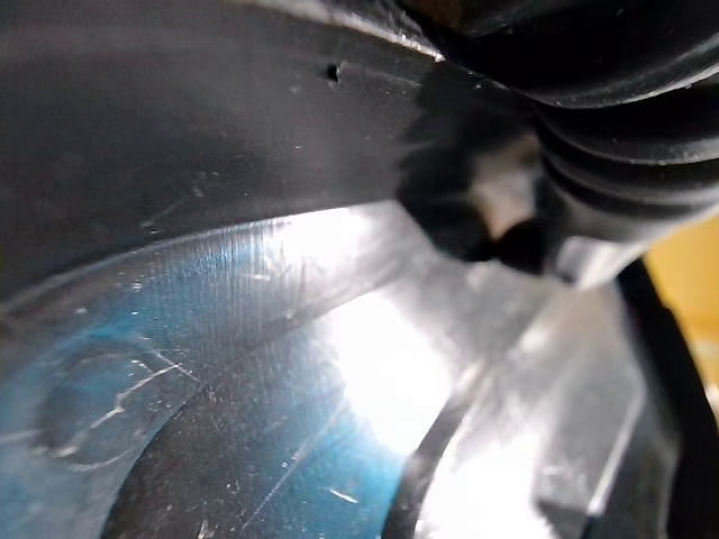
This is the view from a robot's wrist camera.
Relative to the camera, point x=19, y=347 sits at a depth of 99 millimetres.
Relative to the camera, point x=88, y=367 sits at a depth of 106 millimetres.
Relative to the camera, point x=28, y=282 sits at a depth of 100 millimetres.
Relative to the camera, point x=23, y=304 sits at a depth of 99 millimetres.
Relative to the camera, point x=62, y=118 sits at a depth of 83 millimetres.
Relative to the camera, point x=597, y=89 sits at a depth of 57 millimetres.
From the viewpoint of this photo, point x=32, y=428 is 98 millimetres away.
